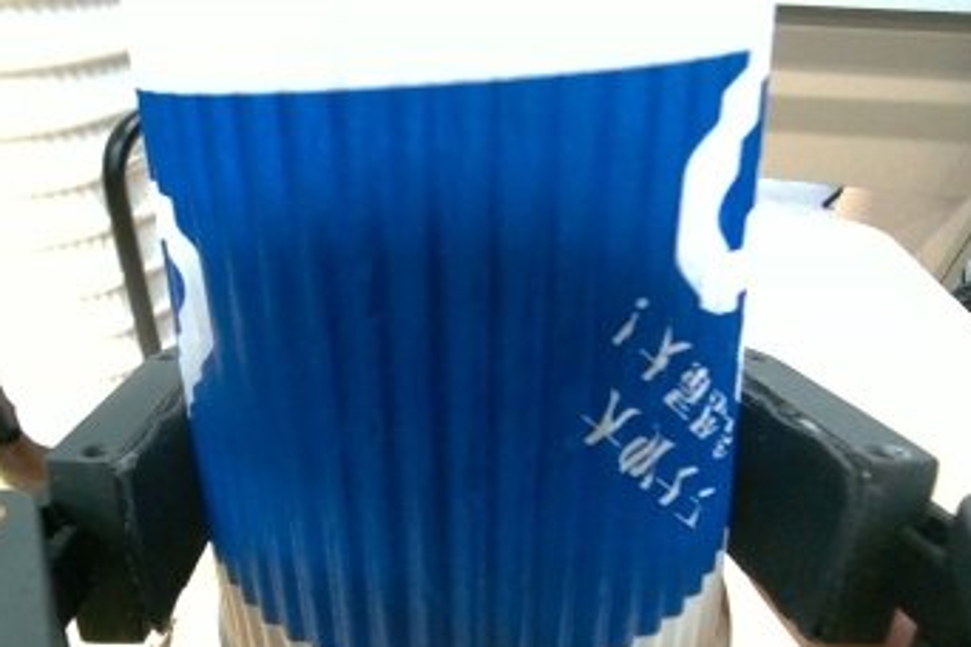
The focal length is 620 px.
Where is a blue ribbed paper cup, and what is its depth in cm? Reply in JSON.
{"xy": [444, 353], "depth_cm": 4.9}
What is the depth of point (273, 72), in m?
0.043
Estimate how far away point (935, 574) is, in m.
0.061
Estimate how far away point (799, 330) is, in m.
0.322
